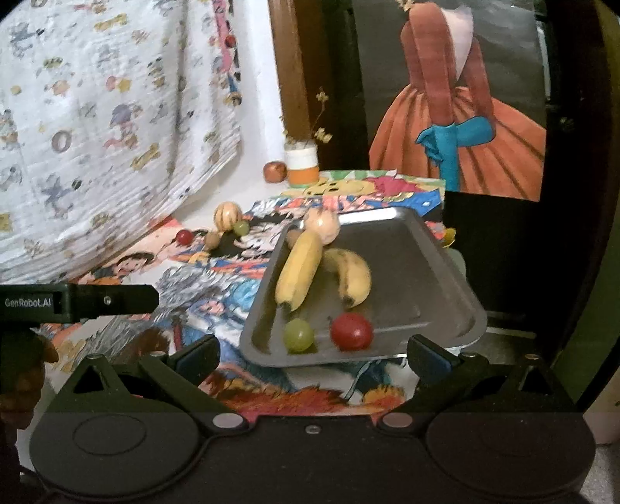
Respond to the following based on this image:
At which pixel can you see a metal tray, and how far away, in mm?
(426,271), 299 mm

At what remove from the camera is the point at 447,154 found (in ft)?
2.609

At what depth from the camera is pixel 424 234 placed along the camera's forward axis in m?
0.345

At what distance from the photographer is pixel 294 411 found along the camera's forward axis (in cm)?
17.9

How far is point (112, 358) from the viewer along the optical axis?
8.68 inches

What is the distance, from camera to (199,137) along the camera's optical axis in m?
0.544

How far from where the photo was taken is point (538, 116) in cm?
59.0

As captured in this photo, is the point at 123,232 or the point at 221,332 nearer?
the point at 221,332

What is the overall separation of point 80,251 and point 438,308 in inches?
19.80

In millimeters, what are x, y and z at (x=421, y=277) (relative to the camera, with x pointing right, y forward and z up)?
(114, 291, -10)

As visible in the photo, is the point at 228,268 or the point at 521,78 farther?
the point at 521,78

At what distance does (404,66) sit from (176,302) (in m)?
0.889

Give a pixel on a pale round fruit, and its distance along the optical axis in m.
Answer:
[322,226], 0.371 m

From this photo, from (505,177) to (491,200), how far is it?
0.304ft

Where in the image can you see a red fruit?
[352,332]

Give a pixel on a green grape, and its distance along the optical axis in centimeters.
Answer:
[298, 335], 22.1 centimeters

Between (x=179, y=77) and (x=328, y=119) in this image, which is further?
(x=328, y=119)

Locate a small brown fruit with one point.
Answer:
(293,236)

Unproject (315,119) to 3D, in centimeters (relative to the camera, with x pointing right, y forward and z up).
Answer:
(0.5, 74.6, 42.3)

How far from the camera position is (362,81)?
0.785m

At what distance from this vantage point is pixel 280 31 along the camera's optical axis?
593 mm

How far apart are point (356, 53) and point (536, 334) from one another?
1.260 meters
